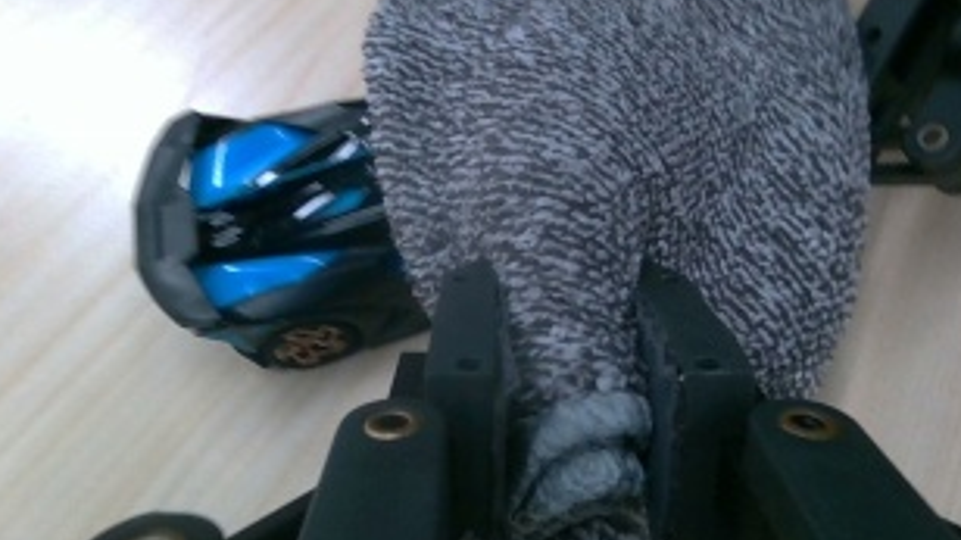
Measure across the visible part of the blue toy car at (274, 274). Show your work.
True size ≈ 6.8 cm
Opposite edges: (231, 120), (301, 366)
Apparent size = √((301 − 231)² + (366 − 120)²) = 256 px
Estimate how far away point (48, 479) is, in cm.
16.5
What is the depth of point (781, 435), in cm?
7.0
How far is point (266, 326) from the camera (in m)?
0.151
